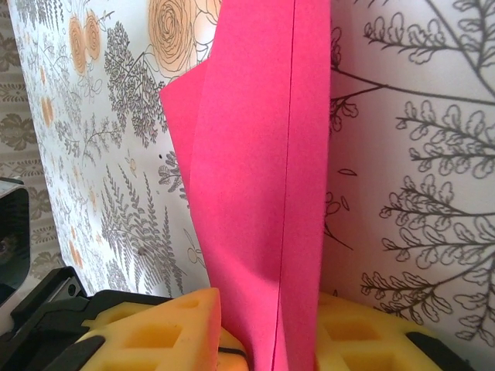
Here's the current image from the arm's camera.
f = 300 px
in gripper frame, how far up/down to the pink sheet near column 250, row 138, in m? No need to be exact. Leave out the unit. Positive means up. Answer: 0.05
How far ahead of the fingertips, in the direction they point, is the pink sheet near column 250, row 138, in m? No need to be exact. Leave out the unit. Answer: 0.02
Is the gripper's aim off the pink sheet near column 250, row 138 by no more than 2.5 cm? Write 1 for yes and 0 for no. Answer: 0
